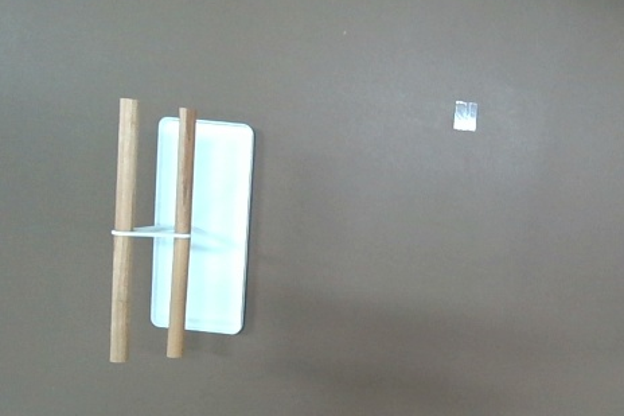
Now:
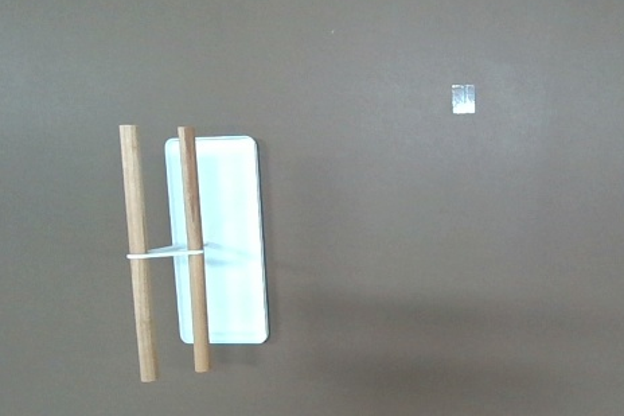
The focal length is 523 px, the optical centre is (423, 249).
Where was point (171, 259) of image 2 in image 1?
[151, 239]
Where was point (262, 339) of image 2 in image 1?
[236, 330]
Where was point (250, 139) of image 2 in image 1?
[249, 128]
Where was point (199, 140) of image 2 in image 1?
[198, 123]
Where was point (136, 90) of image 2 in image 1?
[136, 65]
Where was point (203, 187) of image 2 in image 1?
[194, 171]
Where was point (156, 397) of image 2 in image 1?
[122, 380]
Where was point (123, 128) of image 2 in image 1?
[123, 101]
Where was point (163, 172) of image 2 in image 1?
[154, 151]
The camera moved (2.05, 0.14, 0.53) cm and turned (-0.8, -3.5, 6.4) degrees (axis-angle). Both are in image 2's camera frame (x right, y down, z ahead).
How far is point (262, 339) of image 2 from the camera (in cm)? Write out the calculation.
In image 1: (236, 330)
Lens distortion: small
Without the rotation = (236, 330) rotated by (0.8, 3.5, -6.4) degrees = (281, 339)
Shift in x = 281 - 262 = 19 px
Pixels from centre = 281 - 423 = -142 px
Depth = (focal length × move right - pixels from centre × move ahead) / shift = (523 × 2.05 - (-142) × 0.53) / 19 = (1072.15 - (-75.26)) / 19 = 1147.41 / 19 = 60.4 cm
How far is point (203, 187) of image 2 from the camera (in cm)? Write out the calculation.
In image 1: (194, 171)
Lens distortion: small
Without the rotation = (194, 171) rotated by (0.8, 3.5, -6.4) degrees = (223, 189)
Shift in x = 223 - 203 = 20 px
Pixels from centre = 223 - 423 = -200 px
Depth = (focal length × move right - pixels from centre × move ahead) / shift = (523 × 2.05 - (-200) × 0.53) / 20 = (1072.15 - (-106)) / 20 = 1178.15 / 20 = 58.9 cm
